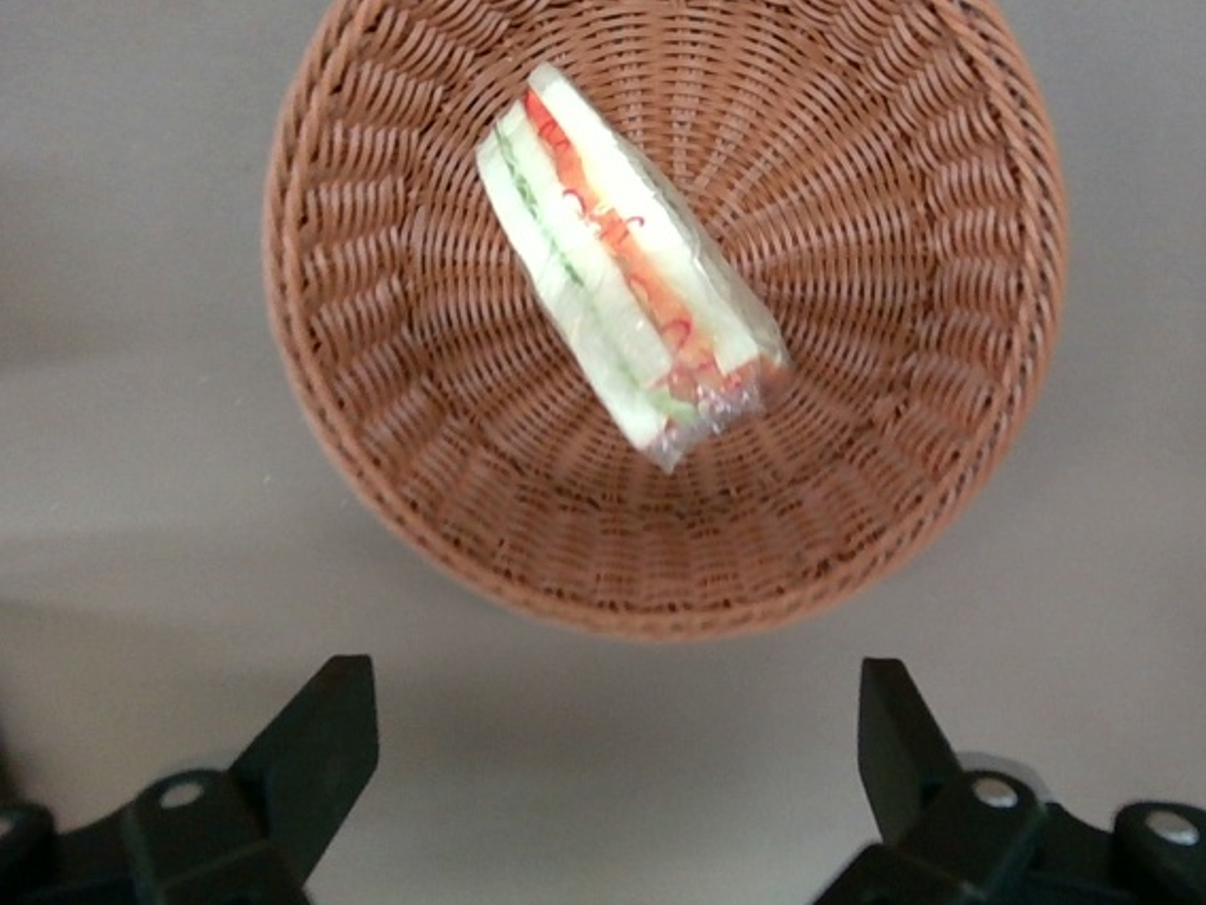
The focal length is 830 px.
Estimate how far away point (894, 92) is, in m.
0.316
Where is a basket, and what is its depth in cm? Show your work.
Location: (799, 54)
Endpoints: (266, 262), (1062, 262)
Span in pixels = 1062 - 266 = 796 px
True span ≈ 28.8 cm
Distance = focal length · true span / span in pixels = 830 · 28.8 / 796 = 30.0 cm
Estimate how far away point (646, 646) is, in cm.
40.9
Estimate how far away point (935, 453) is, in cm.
33.0
